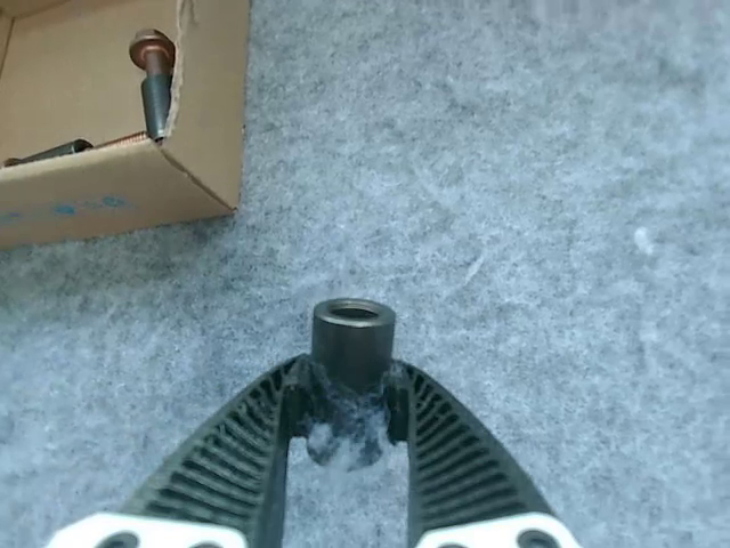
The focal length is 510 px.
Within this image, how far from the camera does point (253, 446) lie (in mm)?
94

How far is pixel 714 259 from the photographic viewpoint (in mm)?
155

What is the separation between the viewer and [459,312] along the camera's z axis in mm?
172

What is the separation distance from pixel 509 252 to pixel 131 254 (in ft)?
0.506

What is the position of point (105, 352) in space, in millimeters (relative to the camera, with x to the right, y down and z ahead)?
(-108, 31, 205)

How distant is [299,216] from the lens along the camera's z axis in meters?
0.201

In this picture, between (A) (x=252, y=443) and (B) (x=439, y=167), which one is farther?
(B) (x=439, y=167)

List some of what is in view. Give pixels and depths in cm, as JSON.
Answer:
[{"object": "dark sleeve", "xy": [355, 336], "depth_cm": 10.8}]

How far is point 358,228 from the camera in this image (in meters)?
0.191

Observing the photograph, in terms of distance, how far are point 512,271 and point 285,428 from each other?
97 mm

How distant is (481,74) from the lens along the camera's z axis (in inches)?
7.76

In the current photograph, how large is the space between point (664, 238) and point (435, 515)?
0.404 feet

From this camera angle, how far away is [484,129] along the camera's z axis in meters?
0.190

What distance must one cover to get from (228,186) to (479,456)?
5.91 inches

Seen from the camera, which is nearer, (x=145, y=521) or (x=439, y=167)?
(x=145, y=521)

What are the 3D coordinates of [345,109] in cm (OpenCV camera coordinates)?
(-1.4, -6.7, 21.0)

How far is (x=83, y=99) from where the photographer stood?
0.819ft

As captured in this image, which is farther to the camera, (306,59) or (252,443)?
(306,59)
